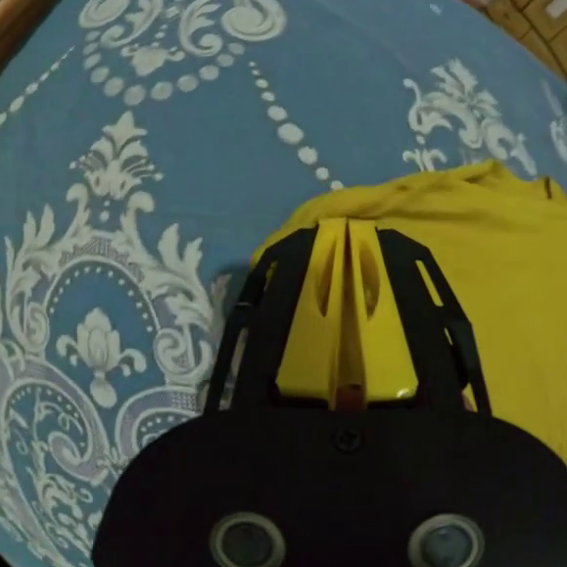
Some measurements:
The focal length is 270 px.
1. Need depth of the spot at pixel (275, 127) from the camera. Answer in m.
about 0.289 metres
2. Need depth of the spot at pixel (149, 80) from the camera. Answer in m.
about 0.266 metres
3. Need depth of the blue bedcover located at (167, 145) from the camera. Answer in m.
about 0.266 metres
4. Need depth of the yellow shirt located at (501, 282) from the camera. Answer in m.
about 0.304 metres
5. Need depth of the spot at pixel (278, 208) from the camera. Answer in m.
about 0.283 metres
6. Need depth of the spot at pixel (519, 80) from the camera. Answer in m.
about 0.431 metres
